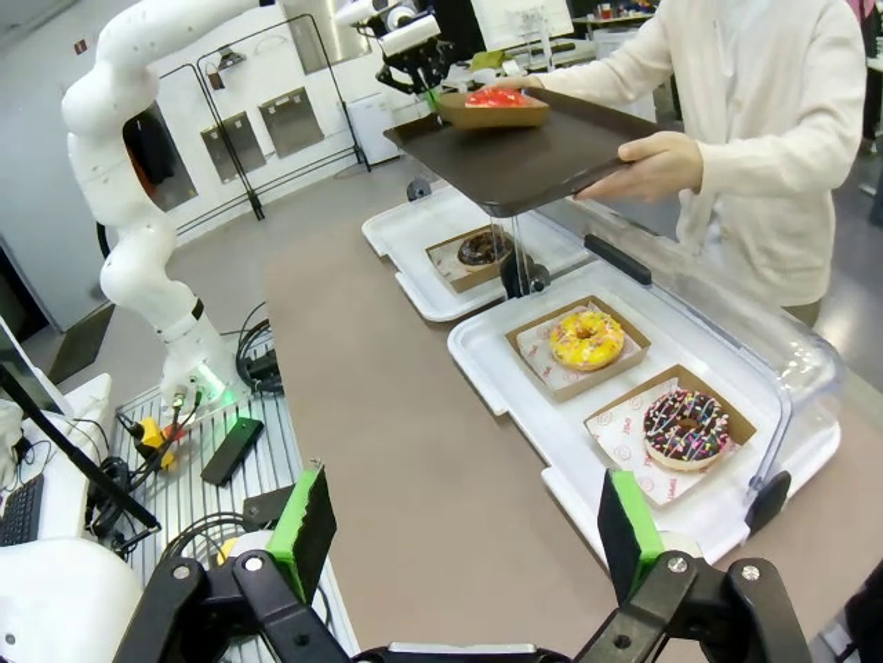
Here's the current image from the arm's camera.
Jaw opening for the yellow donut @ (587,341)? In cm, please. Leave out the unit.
9.6
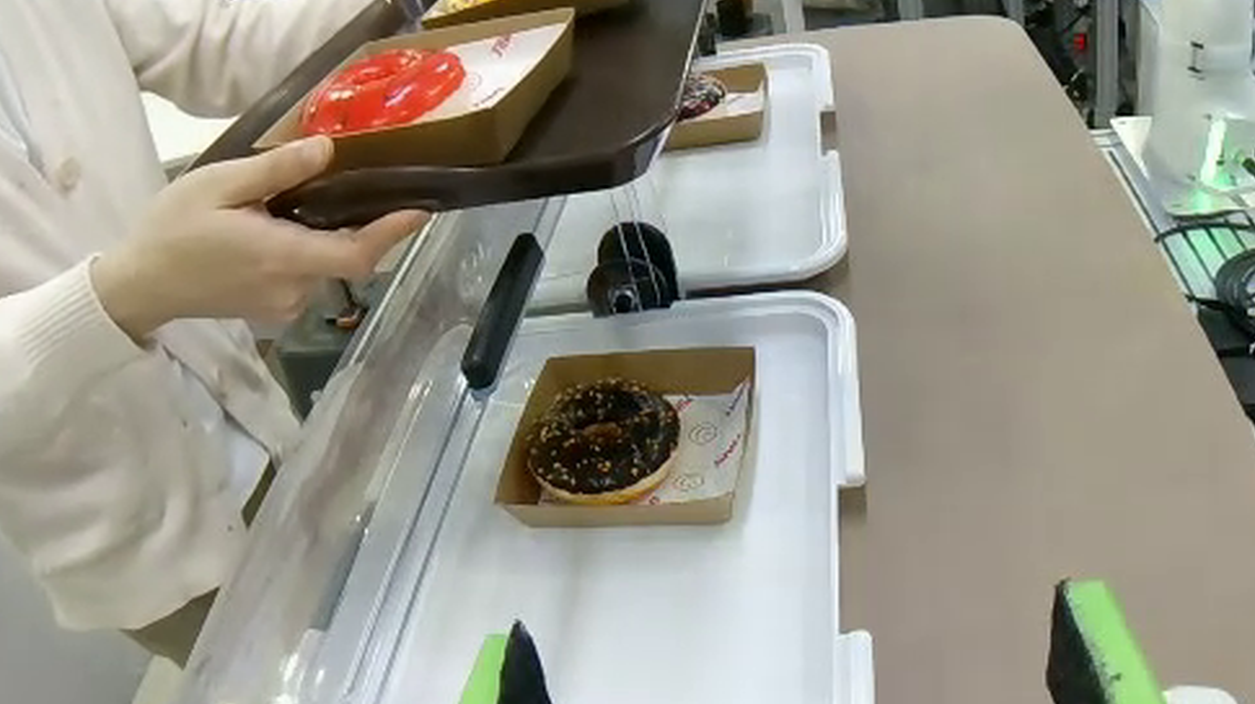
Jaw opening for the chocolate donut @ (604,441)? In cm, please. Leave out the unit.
8.9
